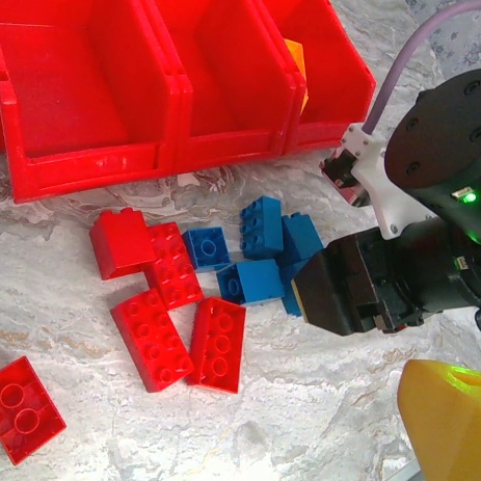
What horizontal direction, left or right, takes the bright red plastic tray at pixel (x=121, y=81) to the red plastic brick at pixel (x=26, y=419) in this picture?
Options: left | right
left
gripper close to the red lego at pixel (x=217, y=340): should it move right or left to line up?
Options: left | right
right
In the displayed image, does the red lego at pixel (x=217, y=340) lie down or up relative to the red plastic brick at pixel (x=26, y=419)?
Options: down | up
up
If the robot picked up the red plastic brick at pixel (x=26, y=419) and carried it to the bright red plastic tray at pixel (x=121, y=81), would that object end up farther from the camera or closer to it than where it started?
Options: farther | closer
farther
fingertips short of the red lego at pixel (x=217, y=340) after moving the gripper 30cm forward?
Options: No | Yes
No
